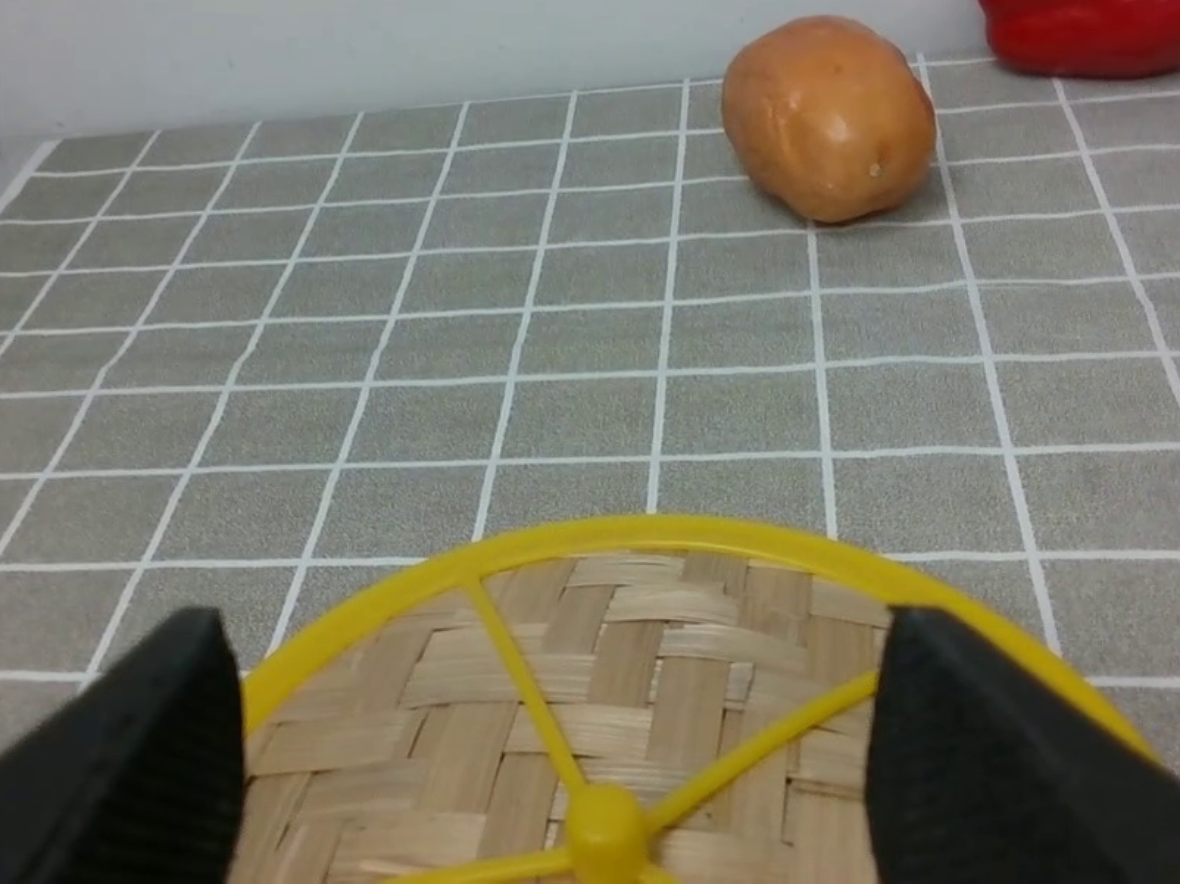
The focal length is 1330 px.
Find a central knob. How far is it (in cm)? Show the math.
Position in the image: (603, 827)
Endpoints: (567, 833), (648, 833)
Apparent size = 648 - 567 = 81 px
Physical size ≈ 1.4 cm
Depth = focal length · physical size / apparent size = 1330 · 1.4 / 81 = 23.0 cm
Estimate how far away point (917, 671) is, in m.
0.106
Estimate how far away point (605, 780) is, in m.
0.248
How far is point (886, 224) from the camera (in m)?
0.470
